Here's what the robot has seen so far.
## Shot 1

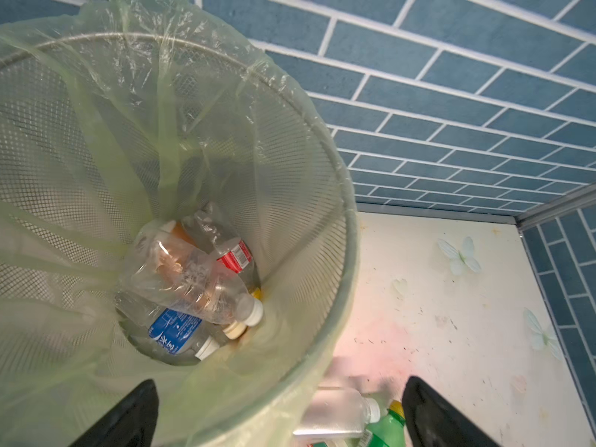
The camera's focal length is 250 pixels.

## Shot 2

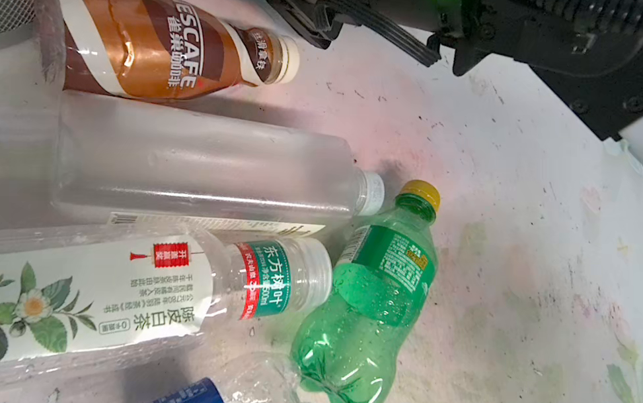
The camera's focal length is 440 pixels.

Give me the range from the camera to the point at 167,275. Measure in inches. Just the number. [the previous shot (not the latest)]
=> 10.8
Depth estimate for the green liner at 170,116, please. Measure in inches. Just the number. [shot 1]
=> 9.3
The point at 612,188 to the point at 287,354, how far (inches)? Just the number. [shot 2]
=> 19.4
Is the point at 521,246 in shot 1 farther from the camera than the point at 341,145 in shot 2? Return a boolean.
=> true
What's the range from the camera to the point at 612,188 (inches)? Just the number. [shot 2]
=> 23.0
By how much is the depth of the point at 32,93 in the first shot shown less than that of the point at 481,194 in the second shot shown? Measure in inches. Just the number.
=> 11.0
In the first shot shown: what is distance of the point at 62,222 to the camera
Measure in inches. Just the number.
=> 8.5
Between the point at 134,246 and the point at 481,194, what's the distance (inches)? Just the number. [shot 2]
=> 13.5
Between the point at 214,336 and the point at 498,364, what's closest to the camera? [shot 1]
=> point at 214,336
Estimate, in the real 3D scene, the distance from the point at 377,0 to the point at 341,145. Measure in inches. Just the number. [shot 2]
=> 3.7
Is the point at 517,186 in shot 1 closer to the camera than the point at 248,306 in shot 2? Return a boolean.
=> false
